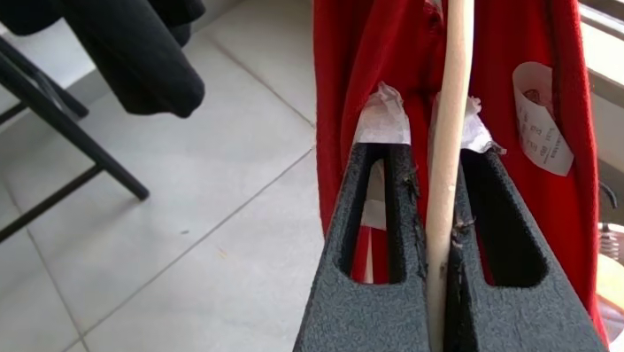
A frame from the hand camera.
Can you tell how much farther the camera is from the point at [144, 145] than from the point at [142, 72]? (Unit: inches) Digits only. -> 32.5
What's the distance to the point at [183, 332] from the camera position? (Unit: inches) Digits only. -> 42.4
Let me know the depth of the point at [28, 192]. (Unit: inches) Digits only. -> 56.0
Can you tell me whether the point at [114, 145] or the point at [178, 318] is closer to the camera? -> point at [178, 318]
